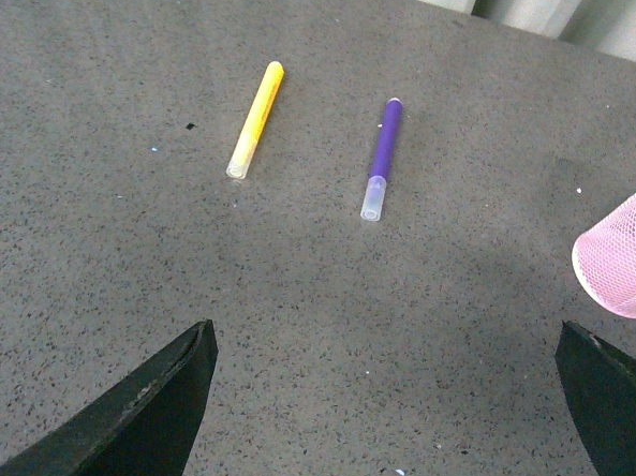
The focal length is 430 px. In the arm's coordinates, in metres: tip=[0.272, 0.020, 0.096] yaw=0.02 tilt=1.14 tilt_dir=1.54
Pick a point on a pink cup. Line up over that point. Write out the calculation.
Pink cup: at (630, 258)
Spot straight below the gripper: (317, 460)
Offset right in the image ≈ 0.203 m
Offset up in the image ≈ 0.122 m
Image right, in the arm's axes = (cos(yaw), sin(yaw)) = (cos(0.02), sin(0.02)) = (1.000, 0.020)
Image up, in the arm's axes = (-sin(yaw), cos(yaw)) = (-0.020, 1.000)
Move = offset right × image right + offset up × image up = 0.203 × (1.000, 0.020) + 0.122 × (-0.020, 1.000) = (0.201, 0.126) m
Goal = tip + move = (0.272, 0.020) + (0.201, 0.126) = (0.473, 0.146) m
Distance to move = √(0.201² + 0.126²) = 0.237 m
Lined up before moving (within 0.02 m)? 0.237 ≥ 0.02, so no
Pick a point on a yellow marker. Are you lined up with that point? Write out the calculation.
Yellow marker: at (251, 132)
Spot straight below the gripper: (317, 460)
Offset right in the image ≈ -0.068 m
Offset up in the image ≈ 0.242 m
Image right, in the arm's axes = (cos(yaw), sin(yaw)) = (cos(0.02), sin(0.02)) = (1.000, 0.020)
Image up, in the arm's axes = (-sin(yaw), cos(yaw)) = (-0.020, 1.000)
Move = offset right × image right + offset up × image up = -0.068 × (1.000, 0.020) + 0.242 × (-0.020, 1.000) = (-0.073, 0.241) m
Goal = tip + move = (0.272, 0.020) + (-0.073, 0.241) = (0.199, 0.261) m
Distance to move = √((-0.073)² + 0.241²) = 0.252 m
Lined up (within 0.02 m)? 0.252 ≥ 0.02, so no
